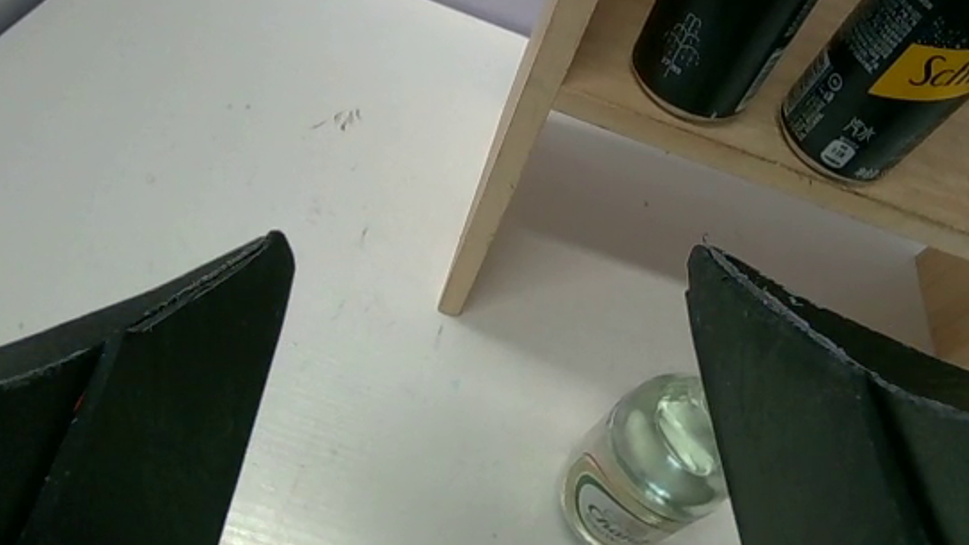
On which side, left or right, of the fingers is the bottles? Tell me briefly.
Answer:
Right!
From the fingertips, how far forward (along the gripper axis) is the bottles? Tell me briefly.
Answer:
Around 0.015 m to go.
